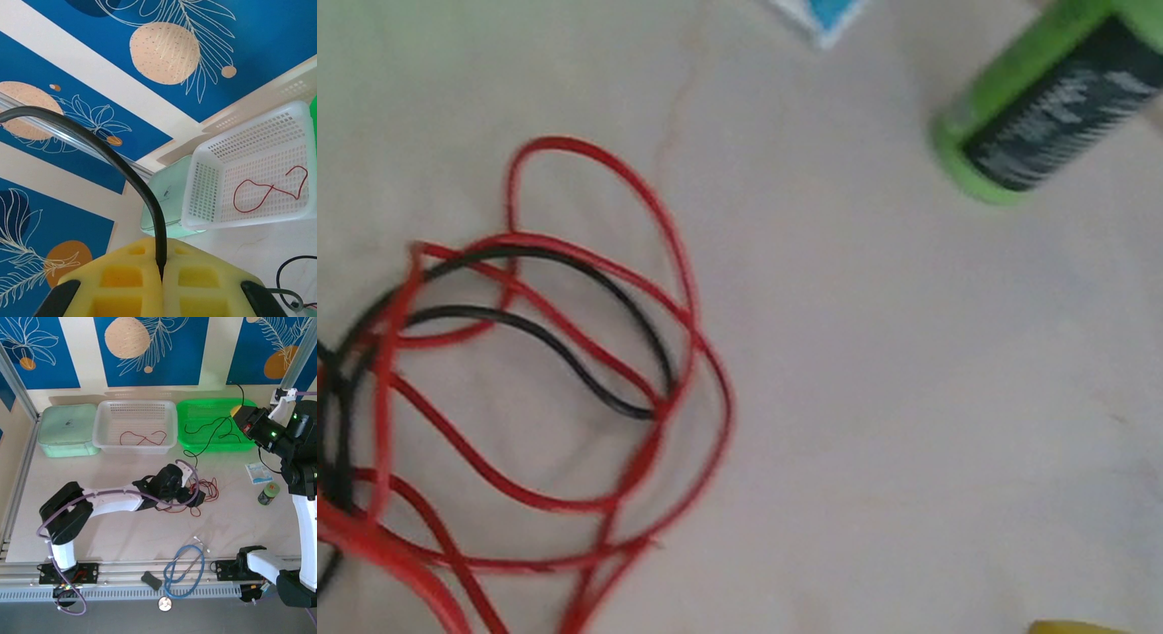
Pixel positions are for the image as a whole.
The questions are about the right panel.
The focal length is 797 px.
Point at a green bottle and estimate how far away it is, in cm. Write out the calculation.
Position in the image: (1081, 79)
Edge pixels: (1056, 1), (1152, 102)
Span in the image = √((1152 - 1056)² + (102 - 1)²) = 139 px
Real span ≈ 4.7 cm
Distance = focal length · real span / span in the image = 797 · 4.7 / 139 = 26.9 cm
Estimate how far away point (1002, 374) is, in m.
0.284
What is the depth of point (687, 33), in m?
0.293
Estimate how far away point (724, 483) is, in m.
0.224
